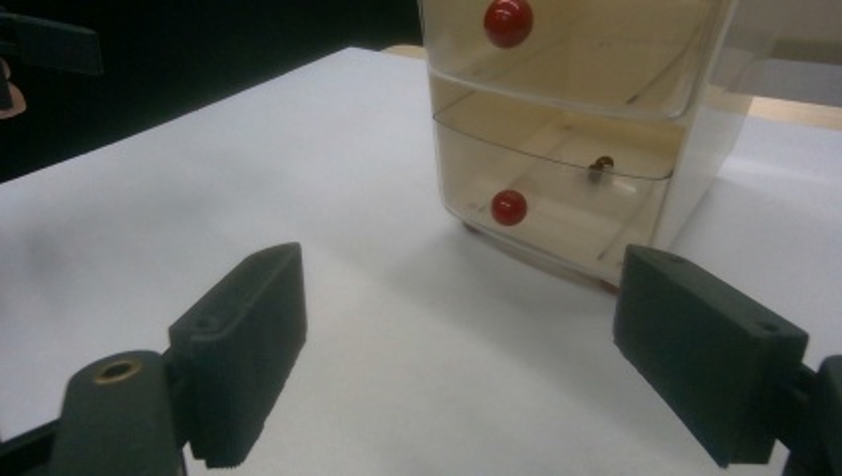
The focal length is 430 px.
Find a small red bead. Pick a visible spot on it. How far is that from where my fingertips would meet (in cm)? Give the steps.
Where the fingertips would meet: pixel (454, 263), depth: about 11.2 cm
Small red bead: pixel (509, 207), depth: about 20.2 cm
Ahead = object depth - fingertip depth = 20.2 - 11.2 = 9.0 cm
Right of the fingertips: about 3.3 cm
Down from the fingertips: about -2.1 cm
Distance = sqrt(ahead^2 + right^2 + down^2) = sqrt(9.0^2 + 3.3^2 + (-2.1)^2) = 9.8 cm
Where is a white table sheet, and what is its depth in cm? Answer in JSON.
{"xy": [463, 377], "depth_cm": 20.3}
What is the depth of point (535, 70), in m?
0.17
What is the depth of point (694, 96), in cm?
14.5
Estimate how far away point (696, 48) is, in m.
0.14
